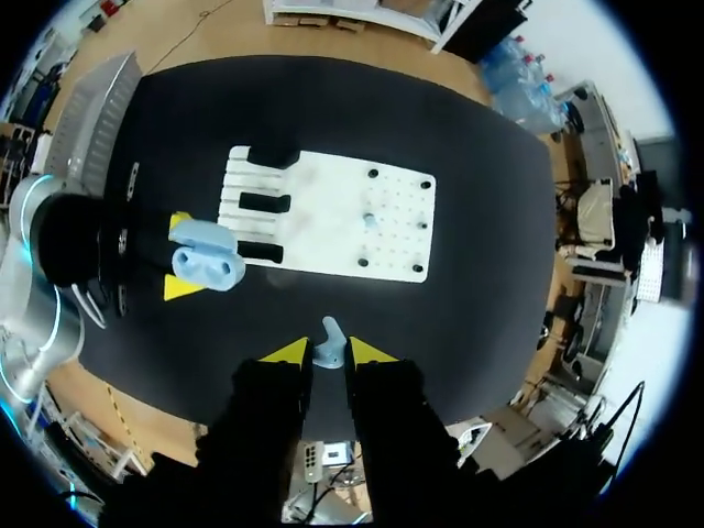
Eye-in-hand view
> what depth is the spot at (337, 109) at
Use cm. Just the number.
29.2
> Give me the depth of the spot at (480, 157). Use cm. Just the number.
32.4
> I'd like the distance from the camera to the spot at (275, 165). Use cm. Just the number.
26.2
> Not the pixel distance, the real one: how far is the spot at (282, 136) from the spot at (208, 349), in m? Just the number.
0.330
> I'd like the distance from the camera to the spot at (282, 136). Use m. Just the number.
0.286
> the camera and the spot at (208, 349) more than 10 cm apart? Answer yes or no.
yes
